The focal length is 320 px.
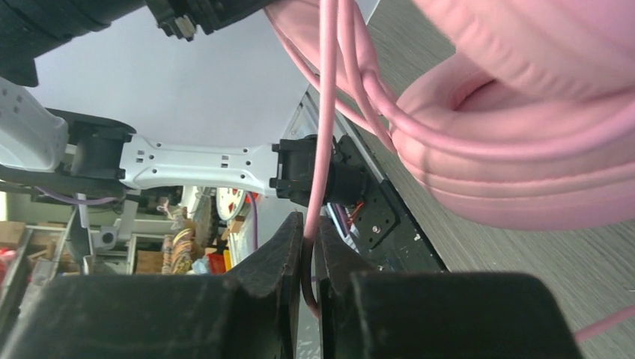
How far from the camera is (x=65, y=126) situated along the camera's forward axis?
36.9 cm

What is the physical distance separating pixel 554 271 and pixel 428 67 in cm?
28.4

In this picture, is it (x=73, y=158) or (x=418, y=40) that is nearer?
(x=73, y=158)

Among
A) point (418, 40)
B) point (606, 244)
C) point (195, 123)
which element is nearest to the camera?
point (606, 244)

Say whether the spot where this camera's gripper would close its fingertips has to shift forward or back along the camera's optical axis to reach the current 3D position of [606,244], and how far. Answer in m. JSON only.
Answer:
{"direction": "forward", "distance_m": 0.098}

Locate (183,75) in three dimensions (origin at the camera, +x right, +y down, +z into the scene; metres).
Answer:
(-0.250, -0.208, 0.618)

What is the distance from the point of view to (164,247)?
3729 mm

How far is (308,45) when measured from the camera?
0.631ft

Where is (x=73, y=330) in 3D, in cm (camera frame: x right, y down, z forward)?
(-2.3, 1.4, 3.1)

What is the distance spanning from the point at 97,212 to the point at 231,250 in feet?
1.388

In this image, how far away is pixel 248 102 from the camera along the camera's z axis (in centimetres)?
70.3

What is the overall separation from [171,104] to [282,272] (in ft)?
2.169

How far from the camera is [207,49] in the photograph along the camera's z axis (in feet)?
1.964

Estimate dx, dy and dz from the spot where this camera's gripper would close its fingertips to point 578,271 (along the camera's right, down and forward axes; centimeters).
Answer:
(21.7, 5.3, 10.9)

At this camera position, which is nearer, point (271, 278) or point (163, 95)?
point (271, 278)

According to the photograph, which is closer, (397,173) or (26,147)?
(26,147)

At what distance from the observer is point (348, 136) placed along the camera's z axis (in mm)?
554

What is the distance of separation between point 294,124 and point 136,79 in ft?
1.083

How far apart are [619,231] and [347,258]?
0.267 metres

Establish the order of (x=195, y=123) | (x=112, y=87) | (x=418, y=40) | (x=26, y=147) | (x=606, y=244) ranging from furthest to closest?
(x=195, y=123)
(x=112, y=87)
(x=418, y=40)
(x=26, y=147)
(x=606, y=244)

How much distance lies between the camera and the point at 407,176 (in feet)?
1.414

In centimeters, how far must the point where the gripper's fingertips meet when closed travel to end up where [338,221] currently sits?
39.4

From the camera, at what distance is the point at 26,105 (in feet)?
0.948

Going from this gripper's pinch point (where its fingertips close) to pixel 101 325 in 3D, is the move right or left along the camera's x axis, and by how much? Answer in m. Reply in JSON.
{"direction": "left", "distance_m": 0.018}

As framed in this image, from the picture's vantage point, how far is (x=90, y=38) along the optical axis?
0.528m

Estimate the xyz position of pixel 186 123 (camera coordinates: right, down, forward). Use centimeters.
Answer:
(-27.2, -12.9, 69.5)

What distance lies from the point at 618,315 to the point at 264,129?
672 millimetres
